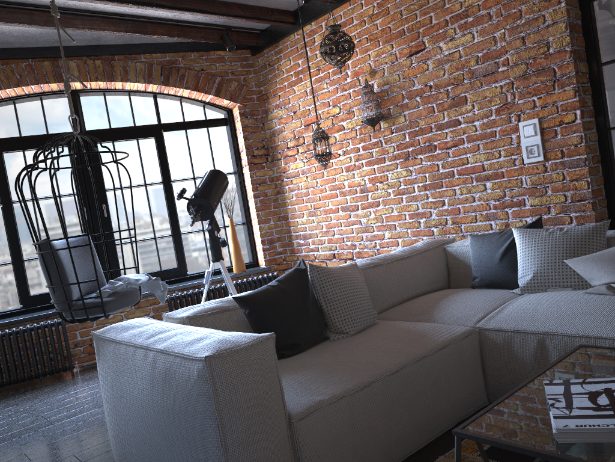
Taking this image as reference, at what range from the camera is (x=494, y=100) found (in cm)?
341

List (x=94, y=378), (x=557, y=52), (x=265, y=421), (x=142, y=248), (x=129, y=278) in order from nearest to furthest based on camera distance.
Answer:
(x=265, y=421)
(x=557, y=52)
(x=129, y=278)
(x=94, y=378)
(x=142, y=248)

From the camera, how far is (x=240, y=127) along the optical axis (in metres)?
5.21

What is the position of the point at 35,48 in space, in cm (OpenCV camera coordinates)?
(-228, -156, 447)

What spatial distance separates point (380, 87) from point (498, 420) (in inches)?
125

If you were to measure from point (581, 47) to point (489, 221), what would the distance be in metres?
1.17

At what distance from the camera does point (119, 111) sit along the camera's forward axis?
4054 centimetres

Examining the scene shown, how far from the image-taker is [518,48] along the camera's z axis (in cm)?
324

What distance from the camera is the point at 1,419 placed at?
346 centimetres

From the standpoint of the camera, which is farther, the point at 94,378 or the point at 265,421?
the point at 94,378

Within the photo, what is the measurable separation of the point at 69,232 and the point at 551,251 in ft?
135

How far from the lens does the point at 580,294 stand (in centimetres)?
246

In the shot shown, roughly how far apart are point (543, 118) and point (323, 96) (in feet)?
6.39

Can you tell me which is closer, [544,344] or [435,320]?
[544,344]

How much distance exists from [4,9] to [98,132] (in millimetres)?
1424

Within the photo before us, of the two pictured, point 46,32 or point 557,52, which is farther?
point 46,32

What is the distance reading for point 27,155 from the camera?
38.2 meters

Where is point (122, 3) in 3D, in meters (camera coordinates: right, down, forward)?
(-1.27, -1.58, 3.64)

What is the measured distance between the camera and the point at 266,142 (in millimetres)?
5266

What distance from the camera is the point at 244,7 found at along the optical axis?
429 centimetres

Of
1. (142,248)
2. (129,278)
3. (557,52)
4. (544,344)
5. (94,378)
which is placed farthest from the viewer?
(142,248)

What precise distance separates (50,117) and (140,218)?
9.63 m

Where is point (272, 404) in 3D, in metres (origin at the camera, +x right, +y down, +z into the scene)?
(-0.11, 0.53, 1.66)
